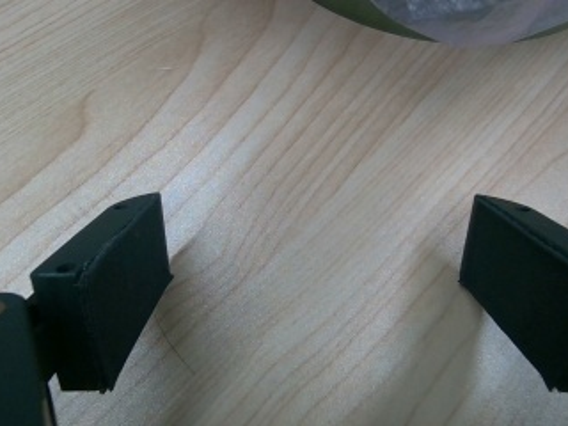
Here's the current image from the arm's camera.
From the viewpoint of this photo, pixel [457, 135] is 124 mm away.
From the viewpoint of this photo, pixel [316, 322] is 99 mm away.
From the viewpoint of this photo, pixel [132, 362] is 95 mm away.
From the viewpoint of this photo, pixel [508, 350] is 96 mm away.
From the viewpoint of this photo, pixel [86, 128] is 125 mm away.
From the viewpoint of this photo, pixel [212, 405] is 91 mm away.
